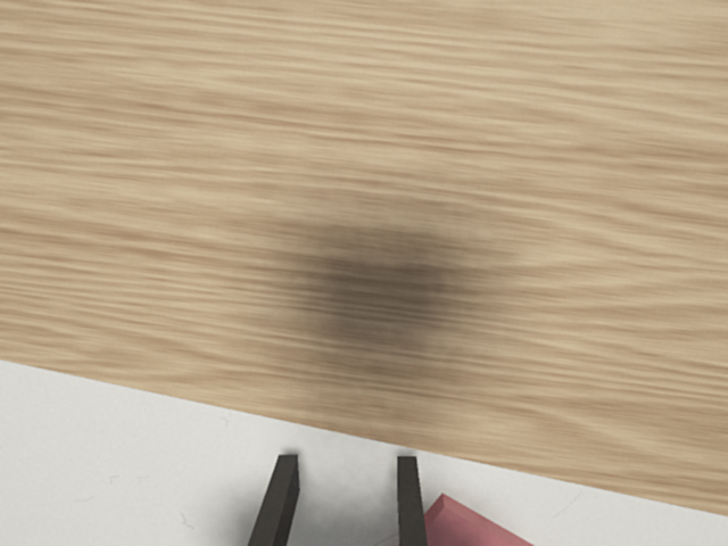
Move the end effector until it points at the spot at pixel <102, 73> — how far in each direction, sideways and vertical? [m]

0.061 metres to the left / 0.112 metres up

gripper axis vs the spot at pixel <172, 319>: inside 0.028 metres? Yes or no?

no

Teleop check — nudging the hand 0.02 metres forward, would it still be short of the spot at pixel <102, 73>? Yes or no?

no

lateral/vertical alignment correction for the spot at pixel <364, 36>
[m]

0.005 metres to the right / 0.119 metres up

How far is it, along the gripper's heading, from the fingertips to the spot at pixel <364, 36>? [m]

0.005 metres

